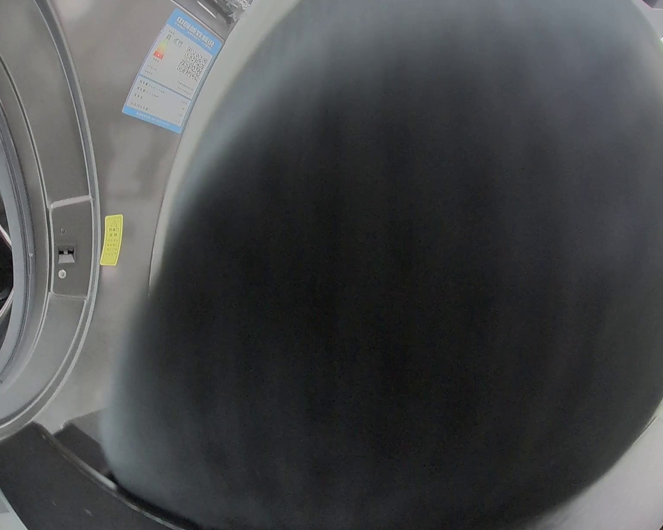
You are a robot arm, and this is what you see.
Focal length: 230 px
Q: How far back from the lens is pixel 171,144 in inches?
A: 7.2 inches.
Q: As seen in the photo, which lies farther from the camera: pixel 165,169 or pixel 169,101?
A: Pixel 165,169 is the more distant one.
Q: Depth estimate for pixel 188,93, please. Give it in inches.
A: I'd say 6.5 inches.
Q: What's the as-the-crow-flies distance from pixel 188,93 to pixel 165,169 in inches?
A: It's about 3.2 inches.
